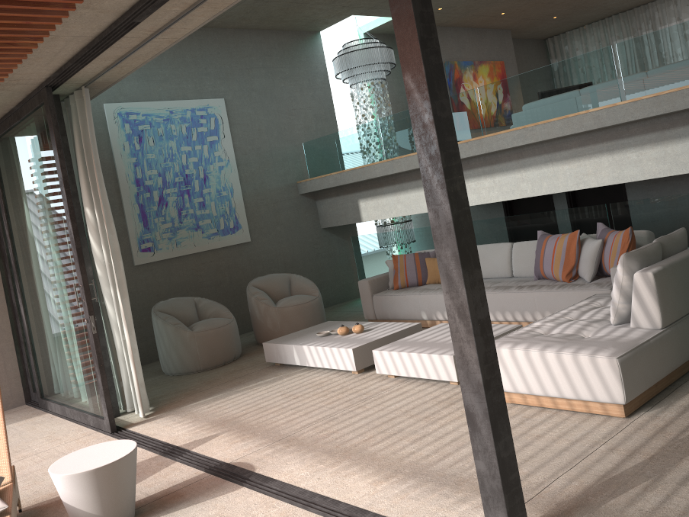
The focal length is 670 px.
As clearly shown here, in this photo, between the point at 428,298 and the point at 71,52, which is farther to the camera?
the point at 428,298

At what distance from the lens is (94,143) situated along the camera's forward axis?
231 inches

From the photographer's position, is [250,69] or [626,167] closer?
[626,167]

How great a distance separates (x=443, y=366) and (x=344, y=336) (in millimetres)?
1596

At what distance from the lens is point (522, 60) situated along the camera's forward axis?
1414cm

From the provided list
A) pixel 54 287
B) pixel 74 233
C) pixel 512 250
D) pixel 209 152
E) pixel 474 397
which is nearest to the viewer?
pixel 474 397

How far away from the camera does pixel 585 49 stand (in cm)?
1404

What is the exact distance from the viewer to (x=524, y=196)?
7517mm

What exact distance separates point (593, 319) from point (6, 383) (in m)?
6.15

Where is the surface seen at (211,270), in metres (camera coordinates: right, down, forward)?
(-1.79, 0.15, 9.14)

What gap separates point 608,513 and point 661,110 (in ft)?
13.7

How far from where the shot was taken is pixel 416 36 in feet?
8.60

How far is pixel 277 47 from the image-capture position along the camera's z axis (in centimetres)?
1005

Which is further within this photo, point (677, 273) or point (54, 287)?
point (54, 287)

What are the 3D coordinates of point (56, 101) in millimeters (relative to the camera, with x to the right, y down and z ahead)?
(-2578, -1403, 5970)

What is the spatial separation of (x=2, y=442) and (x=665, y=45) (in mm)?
6102

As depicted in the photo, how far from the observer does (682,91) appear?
18.9ft

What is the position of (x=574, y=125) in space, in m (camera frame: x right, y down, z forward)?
(2.28, -1.32, 6.57)

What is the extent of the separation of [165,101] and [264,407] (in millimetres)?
4892

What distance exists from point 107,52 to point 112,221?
1.58 metres

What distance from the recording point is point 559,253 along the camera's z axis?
6.39 metres

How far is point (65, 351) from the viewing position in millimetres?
6284

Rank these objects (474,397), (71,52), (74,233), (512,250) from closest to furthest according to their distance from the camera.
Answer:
(474,397) → (71,52) → (74,233) → (512,250)
